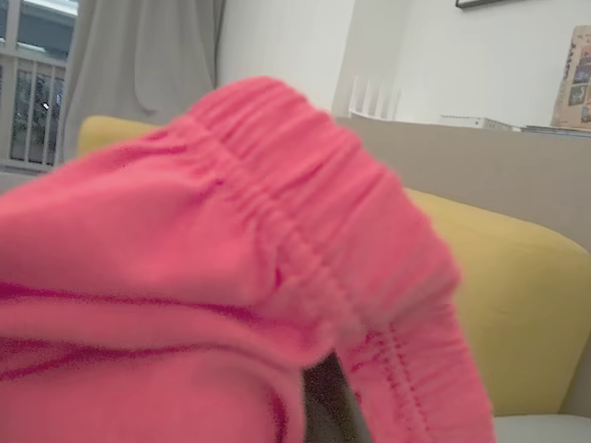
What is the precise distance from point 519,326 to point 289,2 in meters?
2.267

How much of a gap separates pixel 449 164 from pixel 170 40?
2.615m

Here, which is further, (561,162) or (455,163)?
(455,163)

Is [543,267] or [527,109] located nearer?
[543,267]

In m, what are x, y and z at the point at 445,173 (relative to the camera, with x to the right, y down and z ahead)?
(0.424, -0.136, 1.478)

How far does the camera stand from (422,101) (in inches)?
82.12

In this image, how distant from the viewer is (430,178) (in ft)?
5.030

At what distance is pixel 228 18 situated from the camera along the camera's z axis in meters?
3.592

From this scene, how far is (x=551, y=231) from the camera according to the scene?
108.0 cm

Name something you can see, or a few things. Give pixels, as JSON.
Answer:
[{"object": "shorts", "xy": [183, 296]}]

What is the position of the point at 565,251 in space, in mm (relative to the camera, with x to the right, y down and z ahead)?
(509, 57, 995)

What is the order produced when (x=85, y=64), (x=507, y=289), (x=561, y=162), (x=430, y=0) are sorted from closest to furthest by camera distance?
1. (x=507, y=289)
2. (x=561, y=162)
3. (x=430, y=0)
4. (x=85, y=64)

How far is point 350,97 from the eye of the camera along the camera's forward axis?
2.183 meters

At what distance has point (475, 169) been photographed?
1384mm

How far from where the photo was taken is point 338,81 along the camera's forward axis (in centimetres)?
216.0

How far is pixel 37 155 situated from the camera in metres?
3.553

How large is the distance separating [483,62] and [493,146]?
2.098 ft

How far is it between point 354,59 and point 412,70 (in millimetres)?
246
